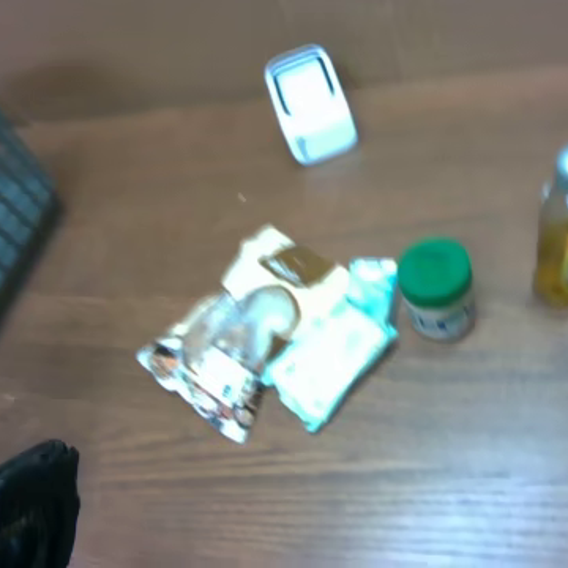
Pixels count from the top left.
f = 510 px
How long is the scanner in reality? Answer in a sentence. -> The actual length of the scanner is close to 15.0 centimeters.
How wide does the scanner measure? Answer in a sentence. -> To fit around the scanner, the fingers should spread 9.3 centimeters.
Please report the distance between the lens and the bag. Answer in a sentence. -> The estimated depth of the bag from the camera is 52.9 centimeters.
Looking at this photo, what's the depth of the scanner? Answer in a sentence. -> Measured from the camera, the scanner is 65.7 centimeters away.
